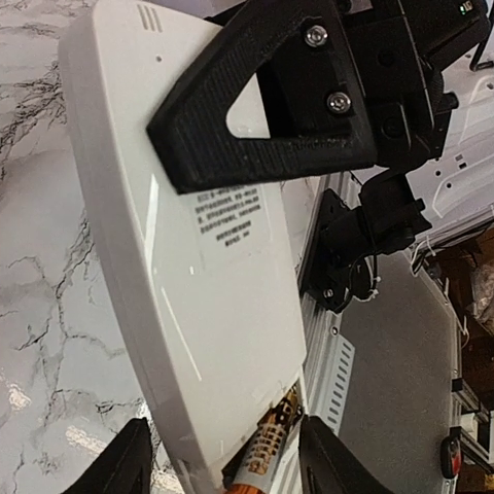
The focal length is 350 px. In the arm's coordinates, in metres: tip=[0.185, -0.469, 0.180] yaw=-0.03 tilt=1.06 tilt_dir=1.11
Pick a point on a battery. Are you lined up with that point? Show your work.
Battery: at (266, 451)
Where the gripper would land if it went straight down: (225, 434)
Offset right in the image ~ 0.004 m
Offset up in the image ~ -0.005 m
Image right, in the arm's axes = (cos(yaw), sin(yaw)) = (cos(-0.03), sin(-0.03)) = (1.000, -0.030)
Image up, in the arm's axes = (-sin(yaw), cos(yaw)) = (0.030, 1.000)
Move = offset right * image right + offset up * image up = 0.004 * (1.000, -0.030) + (-0.005) * (0.030, 1.000) = (0.004, -0.005) m
Target = tip + move = (0.185, -0.469) + (0.004, -0.005) = (0.189, -0.474) m
Distance to move = sqrt(0.004**2 + (-0.005)**2) = 0.006 m
Lined up (within 0.02 m)? 0.006 < 0.02, so yes
